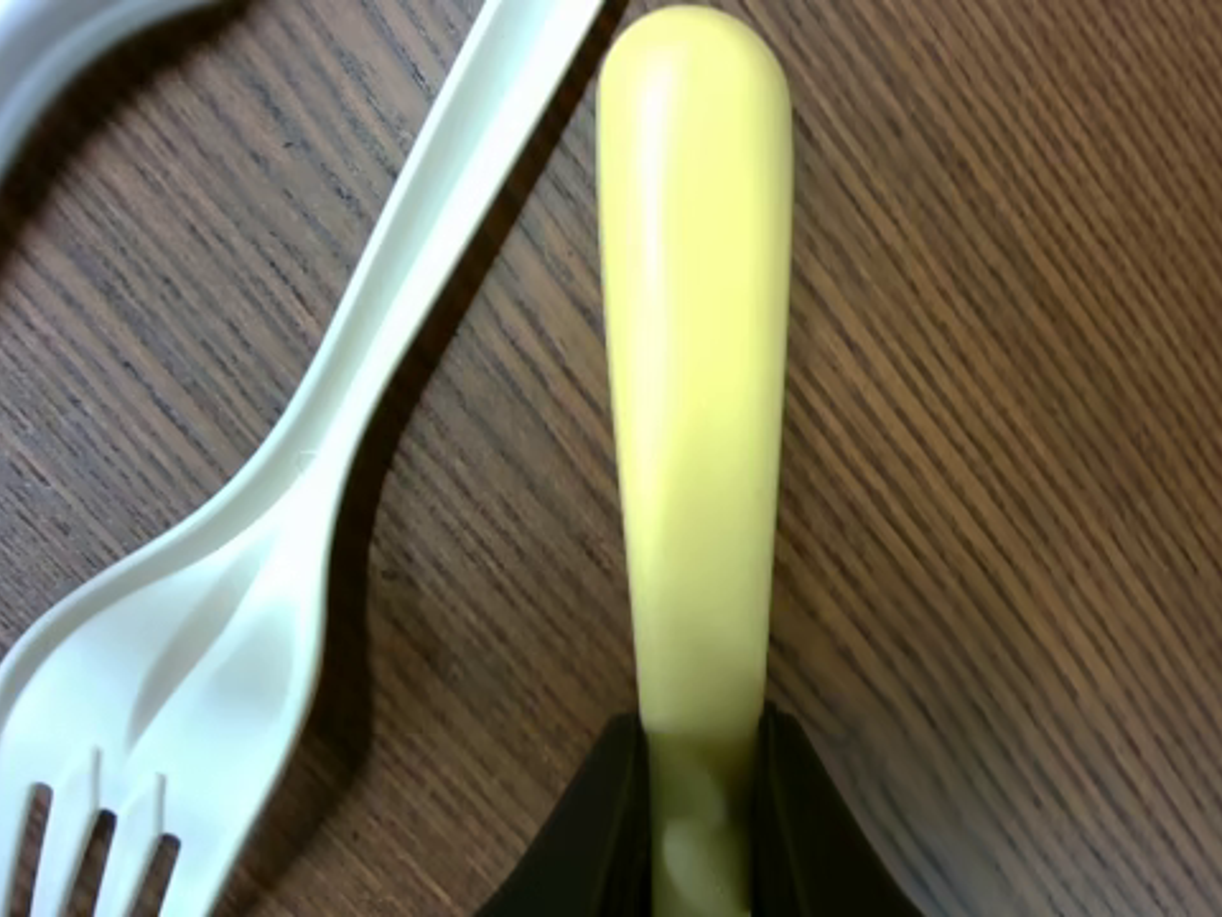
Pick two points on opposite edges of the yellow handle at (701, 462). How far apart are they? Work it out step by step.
Real size ~ 1.7 cm
Opposite edges: (619, 462), (777, 462)
Apparent size = 777 - 619 = 158 px
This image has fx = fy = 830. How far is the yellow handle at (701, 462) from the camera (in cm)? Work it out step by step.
Depth = focal length * real size / apparent size = 830 * 1.7 / 158 = 8.9 cm
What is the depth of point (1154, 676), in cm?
10.8
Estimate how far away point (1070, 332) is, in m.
0.104
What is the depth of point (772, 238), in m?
0.089
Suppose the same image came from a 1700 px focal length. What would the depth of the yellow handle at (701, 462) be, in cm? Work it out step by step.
Depth = focal length * real size / apparent size = 1700 * 1.7 / 158 = 18.3 cm
